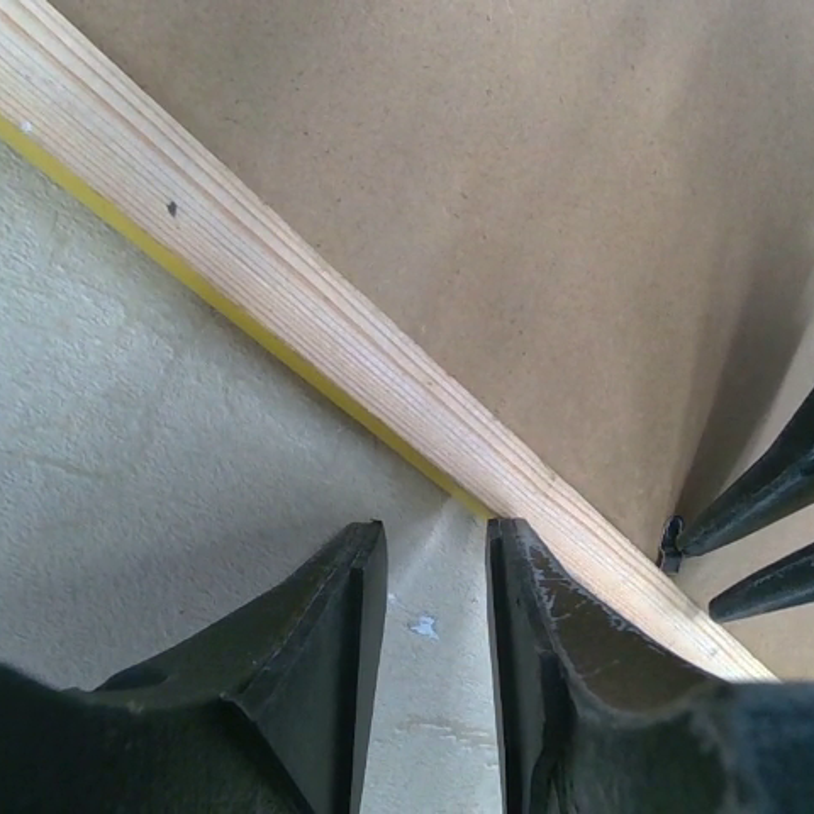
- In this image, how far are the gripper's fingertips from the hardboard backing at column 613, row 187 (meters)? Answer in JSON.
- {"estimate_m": 0.084}
